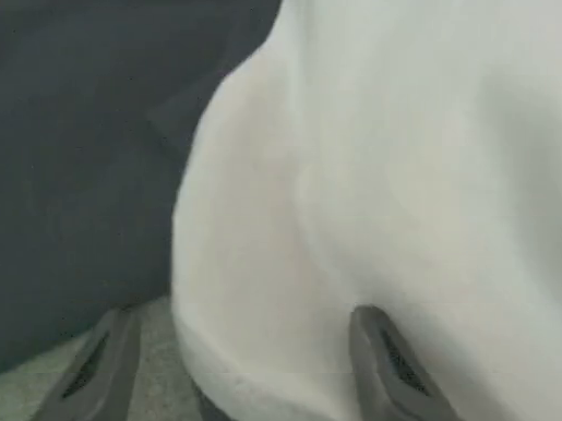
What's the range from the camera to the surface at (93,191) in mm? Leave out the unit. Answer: 138
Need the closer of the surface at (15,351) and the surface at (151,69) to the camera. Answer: surface at (15,351)
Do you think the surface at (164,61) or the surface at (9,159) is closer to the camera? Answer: surface at (9,159)
